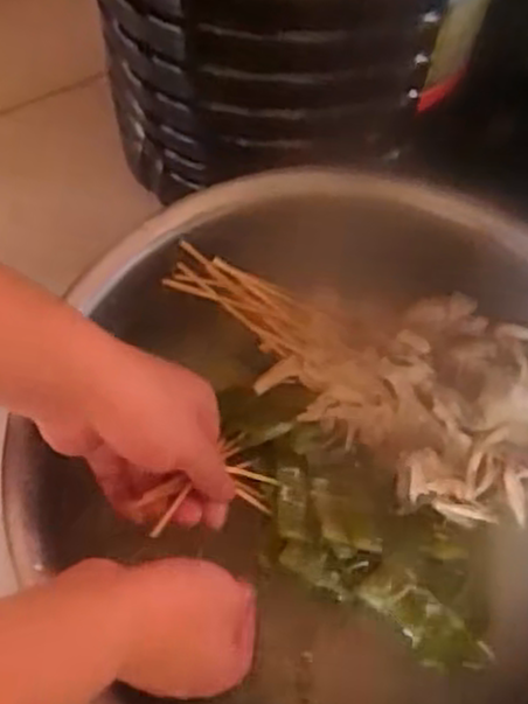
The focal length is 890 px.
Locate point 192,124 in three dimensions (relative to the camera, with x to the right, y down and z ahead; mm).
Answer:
(-46, -143, 577)

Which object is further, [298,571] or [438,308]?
[438,308]

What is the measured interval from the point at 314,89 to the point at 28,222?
25.7cm

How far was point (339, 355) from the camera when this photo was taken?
562 millimetres

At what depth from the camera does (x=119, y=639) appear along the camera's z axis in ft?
1.224

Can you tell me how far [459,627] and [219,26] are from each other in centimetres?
37.0

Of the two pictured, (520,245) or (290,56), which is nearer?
(290,56)

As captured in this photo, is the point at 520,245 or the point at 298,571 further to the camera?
the point at 520,245

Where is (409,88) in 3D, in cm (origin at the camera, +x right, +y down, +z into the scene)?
(8.6, -15.5, 54.4)

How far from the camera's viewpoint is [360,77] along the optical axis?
52.7 centimetres

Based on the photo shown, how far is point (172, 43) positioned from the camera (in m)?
0.515

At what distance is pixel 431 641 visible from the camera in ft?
1.715

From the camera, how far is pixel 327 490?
548mm

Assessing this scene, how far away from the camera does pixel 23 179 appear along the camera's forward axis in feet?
2.198

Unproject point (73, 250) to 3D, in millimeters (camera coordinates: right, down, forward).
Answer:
(-146, -76, 686)

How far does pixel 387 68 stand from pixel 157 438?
25.0cm

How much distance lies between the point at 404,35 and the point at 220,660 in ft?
1.123

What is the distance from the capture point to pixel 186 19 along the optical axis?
19.38 inches

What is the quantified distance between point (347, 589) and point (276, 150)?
0.282 metres

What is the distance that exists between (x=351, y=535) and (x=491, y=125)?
14.25 inches

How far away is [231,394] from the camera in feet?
1.836
